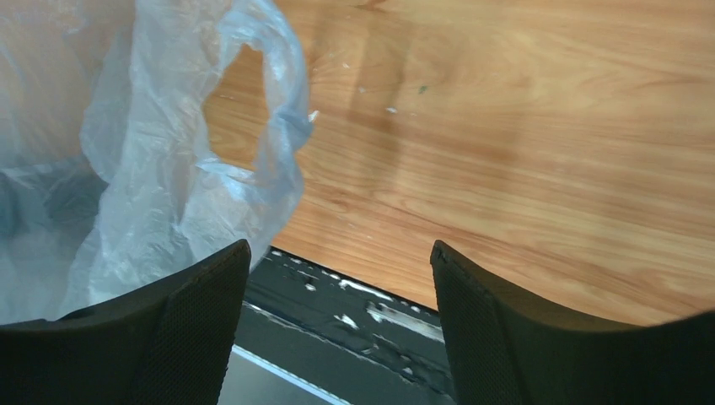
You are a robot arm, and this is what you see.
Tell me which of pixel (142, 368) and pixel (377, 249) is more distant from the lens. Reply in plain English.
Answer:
Of pixel (142, 368) and pixel (377, 249), the one sitting further away is pixel (377, 249).
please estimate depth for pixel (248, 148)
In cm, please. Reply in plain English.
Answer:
Pixel (248, 148) lies at roughly 30.9 centimetres from the camera.
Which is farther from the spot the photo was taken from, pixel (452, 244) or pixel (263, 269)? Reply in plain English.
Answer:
Between pixel (452, 244) and pixel (263, 269), the more distant from the lens is pixel (263, 269).
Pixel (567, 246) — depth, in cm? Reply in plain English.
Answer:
The estimated depth of pixel (567, 246) from the camera is 23.1 centimetres.
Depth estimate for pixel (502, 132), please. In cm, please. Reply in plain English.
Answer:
The estimated depth of pixel (502, 132) from the camera is 23.1 centimetres.
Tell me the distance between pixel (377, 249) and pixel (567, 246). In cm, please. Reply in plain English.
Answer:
In the real scene, pixel (377, 249) and pixel (567, 246) are separated by 13.0 centimetres, point to point.
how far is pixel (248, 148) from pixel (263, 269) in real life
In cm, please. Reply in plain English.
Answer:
The real-world distance between pixel (263, 269) and pixel (248, 148) is approximately 11.1 centimetres.
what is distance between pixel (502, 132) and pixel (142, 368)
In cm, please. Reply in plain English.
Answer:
The Euclidean distance from pixel (502, 132) to pixel (142, 368) measures 22.3 centimetres.
